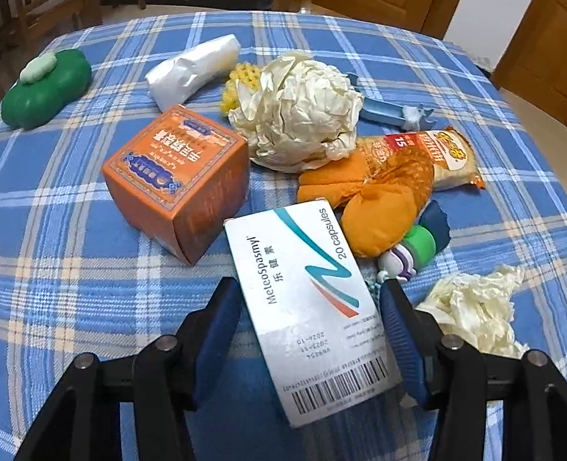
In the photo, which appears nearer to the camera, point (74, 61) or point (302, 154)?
point (302, 154)

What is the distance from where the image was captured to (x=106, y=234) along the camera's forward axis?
13.9 cm

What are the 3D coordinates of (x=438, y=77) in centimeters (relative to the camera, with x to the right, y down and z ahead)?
(15.5, -15.4, 24.7)

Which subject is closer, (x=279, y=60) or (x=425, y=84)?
(x=279, y=60)

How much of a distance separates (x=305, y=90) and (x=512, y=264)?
0.523ft

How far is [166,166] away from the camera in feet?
0.355

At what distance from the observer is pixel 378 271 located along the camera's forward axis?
14.1cm

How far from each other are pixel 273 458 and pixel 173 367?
0.211ft

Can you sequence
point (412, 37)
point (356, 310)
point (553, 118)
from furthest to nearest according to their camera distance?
point (553, 118), point (412, 37), point (356, 310)

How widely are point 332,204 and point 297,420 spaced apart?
97 mm

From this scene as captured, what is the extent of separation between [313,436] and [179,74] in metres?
0.214

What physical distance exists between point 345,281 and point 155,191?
81mm

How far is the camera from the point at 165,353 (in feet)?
0.244

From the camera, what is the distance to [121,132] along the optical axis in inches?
6.84

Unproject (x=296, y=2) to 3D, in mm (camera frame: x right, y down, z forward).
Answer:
(42, -1381, 1454)

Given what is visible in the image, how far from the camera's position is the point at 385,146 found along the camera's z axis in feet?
0.515

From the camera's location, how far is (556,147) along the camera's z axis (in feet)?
3.882

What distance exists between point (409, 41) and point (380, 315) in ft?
1.091

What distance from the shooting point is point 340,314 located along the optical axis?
111 mm

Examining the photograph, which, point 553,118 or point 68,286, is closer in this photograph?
point 68,286

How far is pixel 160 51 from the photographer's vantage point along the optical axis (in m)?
0.228

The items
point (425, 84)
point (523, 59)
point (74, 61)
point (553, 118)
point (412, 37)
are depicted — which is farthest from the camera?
point (553, 118)

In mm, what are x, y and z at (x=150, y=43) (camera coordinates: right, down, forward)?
(-137, -179, 236)
